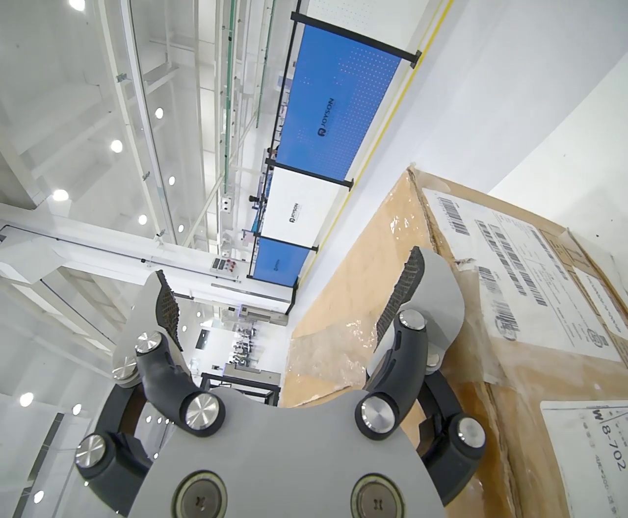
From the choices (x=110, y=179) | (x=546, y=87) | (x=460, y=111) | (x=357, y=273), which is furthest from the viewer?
(x=110, y=179)

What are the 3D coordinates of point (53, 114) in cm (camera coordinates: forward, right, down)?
(251.3, -294.7, -164.2)

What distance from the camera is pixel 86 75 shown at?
2.761m

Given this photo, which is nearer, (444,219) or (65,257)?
(444,219)

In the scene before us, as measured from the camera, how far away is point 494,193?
262 millimetres

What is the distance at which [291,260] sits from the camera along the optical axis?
3.822 metres

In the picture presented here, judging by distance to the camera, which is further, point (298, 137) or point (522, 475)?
point (298, 137)

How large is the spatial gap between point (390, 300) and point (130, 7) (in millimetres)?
4152

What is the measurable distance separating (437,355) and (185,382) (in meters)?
0.081

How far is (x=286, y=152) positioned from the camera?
2.700m

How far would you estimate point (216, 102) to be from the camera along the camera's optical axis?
4.179m

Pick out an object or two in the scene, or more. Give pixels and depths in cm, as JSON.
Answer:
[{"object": "labelled box", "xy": [515, 295], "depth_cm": 11.0}]

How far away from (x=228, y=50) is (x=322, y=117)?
2.762 meters

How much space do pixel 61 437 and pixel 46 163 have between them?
376.2 centimetres

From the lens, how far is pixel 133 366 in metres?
0.076

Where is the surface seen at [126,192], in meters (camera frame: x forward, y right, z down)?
(3.819, -2.949, -1.016)

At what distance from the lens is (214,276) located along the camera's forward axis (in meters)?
3.637

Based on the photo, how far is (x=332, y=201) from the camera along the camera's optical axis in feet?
10.251
